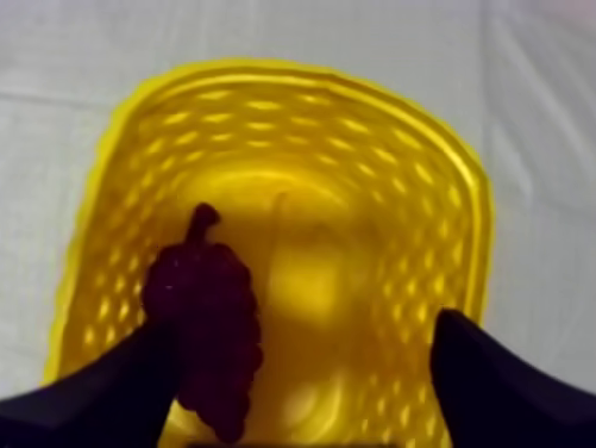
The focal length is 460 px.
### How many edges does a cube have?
Twelve edges

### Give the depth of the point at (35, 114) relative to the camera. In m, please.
Roughly 0.283m

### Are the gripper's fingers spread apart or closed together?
Spread apart

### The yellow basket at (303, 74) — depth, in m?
Roughly 0.204m

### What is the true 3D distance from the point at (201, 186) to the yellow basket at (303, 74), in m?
Roughly 0.102m

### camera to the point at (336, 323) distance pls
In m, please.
Roughly 0.287m

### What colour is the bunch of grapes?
The grapes are a dark reddish purple.

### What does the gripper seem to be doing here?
It seems to be picking up a bunch of grapes from a basket, or putting it in.

